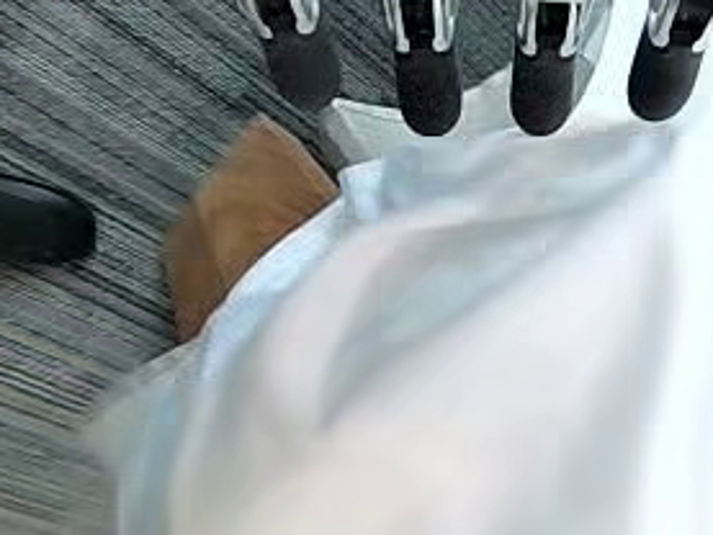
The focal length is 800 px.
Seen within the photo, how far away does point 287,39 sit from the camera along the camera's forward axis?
0.163 meters

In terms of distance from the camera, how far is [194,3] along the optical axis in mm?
640

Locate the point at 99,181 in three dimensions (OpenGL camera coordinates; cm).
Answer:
(-19.5, 6.7, -66.4)

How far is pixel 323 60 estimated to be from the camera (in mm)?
169

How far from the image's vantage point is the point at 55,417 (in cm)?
72.2

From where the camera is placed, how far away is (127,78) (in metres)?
0.645

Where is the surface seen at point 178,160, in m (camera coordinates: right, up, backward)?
(-0.139, 0.086, -0.677)

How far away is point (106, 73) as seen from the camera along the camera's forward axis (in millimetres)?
638

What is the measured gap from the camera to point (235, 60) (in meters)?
0.663

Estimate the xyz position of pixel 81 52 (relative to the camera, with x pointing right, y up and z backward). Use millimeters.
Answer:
(-197, 157, -628)

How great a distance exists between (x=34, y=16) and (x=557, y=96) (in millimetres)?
532

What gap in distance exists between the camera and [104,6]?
2.041 ft

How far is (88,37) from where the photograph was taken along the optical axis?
2.055ft
